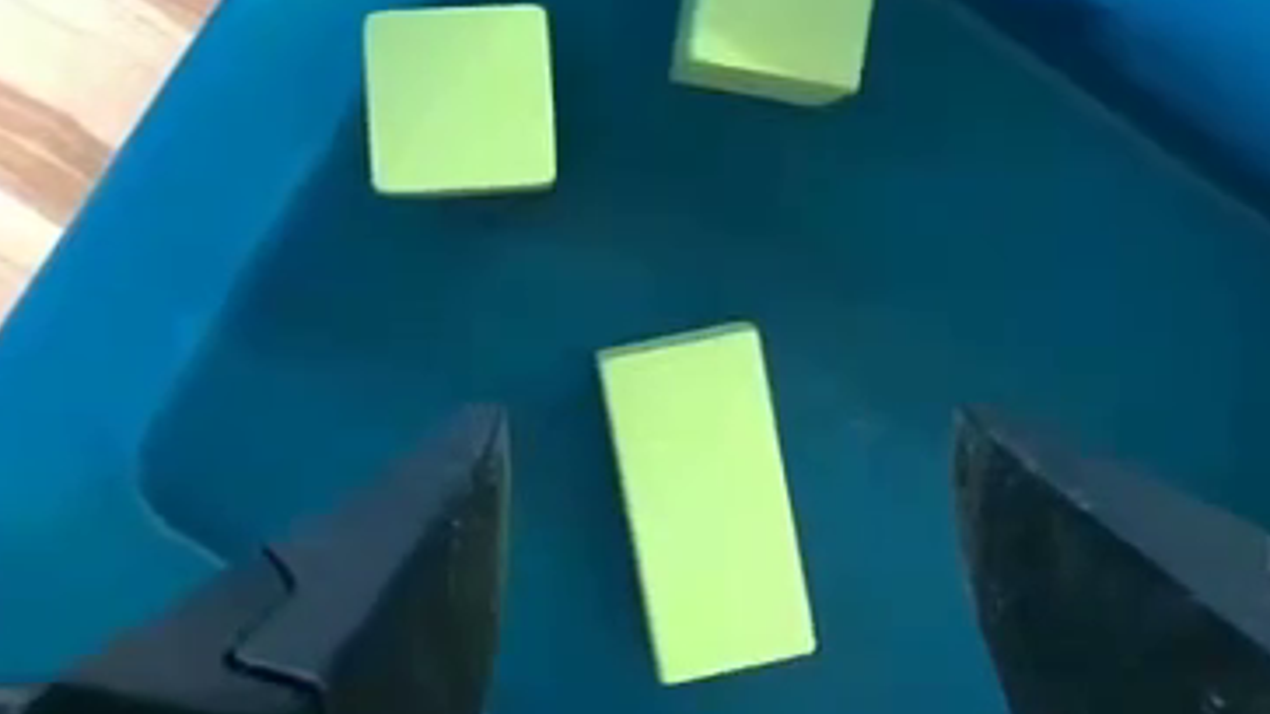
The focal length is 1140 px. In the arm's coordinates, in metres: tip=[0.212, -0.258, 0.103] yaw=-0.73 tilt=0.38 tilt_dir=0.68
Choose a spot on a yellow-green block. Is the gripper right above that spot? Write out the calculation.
Yellow-green block: pixel (687, 383)
Where the gripper would land: (659, 368)
Offset right in the image ~ 0.005 m
Offset up in the image ~ -0.002 m
Image right, in the arm's axes = (cos(yaw), sin(yaw)) = (cos(-0.73), sin(-0.73)) = (0.745, -0.667)
Image up, in the arm's axes = (-sin(yaw), cos(yaw)) = (0.667, 0.745)
Move = offset right * image right + offset up * image up = 0.005 * (0.745, -0.667) + (-0.002) * (0.667, 0.745) = (0.002, -0.005) m
New position = tip + move = (0.212, -0.258) + (0.002, -0.005) = (0.214, -0.263) m
Length of the move = sqrt(0.002**2 + (-0.005)**2) = 0.005 m
Lined up (within 0.02 m)? 0.005 < 0.02, so yes
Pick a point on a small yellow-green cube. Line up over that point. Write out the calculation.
Small yellow-green cube: pixel (460, 124)
Where the gripper would land: (659, 368)
Offset right in the image ~ -0.034 m
Offset up in the image ~ 0.041 m
Image right, in the arm's axes = (cos(yaw), sin(yaw)) = (cos(-0.73), sin(-0.73)) = (0.745, -0.667)
Image up, in the arm's axes = (-sin(yaw), cos(yaw)) = (0.667, 0.745)
Move = offset right * image right + offset up * image up = -0.034 * (0.745, -0.667) + 0.041 * (0.667, 0.745) = (0.002, 0.053) m
New position = tip + move = (0.212, -0.258) + (0.002, 0.053) = (0.214, -0.205) m
Length of the move = sqrt(0.002**2 + 0.053**2) = 0.053 m
Already lined up (within 0.02 m)? 0.053 >= 0.02, so no
